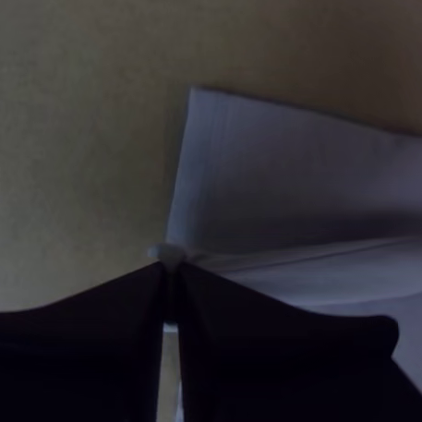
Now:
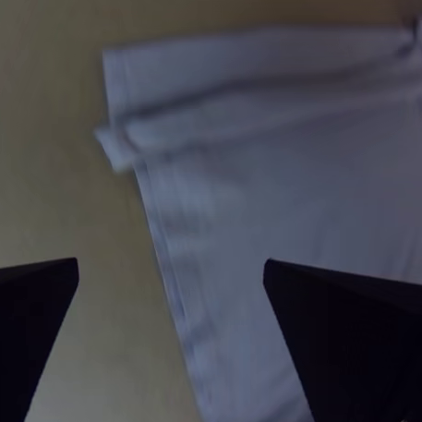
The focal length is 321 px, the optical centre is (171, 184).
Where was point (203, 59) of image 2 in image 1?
[347, 165]
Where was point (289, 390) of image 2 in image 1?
out of view
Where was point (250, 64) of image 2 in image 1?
[401, 194]
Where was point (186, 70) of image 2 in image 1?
[320, 177]
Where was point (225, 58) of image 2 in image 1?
[375, 174]
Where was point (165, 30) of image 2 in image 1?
[300, 84]
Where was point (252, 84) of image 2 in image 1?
[394, 230]
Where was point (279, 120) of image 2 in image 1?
[402, 294]
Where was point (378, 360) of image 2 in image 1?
on the gripper
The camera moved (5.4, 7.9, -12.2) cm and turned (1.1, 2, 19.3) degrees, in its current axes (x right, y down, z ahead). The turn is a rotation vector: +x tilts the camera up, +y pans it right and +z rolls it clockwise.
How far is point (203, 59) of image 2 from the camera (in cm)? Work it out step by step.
In image 1: (347, 165)
Lens distortion: too large to triangulate
Estimated depth: about 28.5 cm
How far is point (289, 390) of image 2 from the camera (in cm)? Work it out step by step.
In image 1: out of view, so can't triangulate
Estimated depth: about 21.7 cm
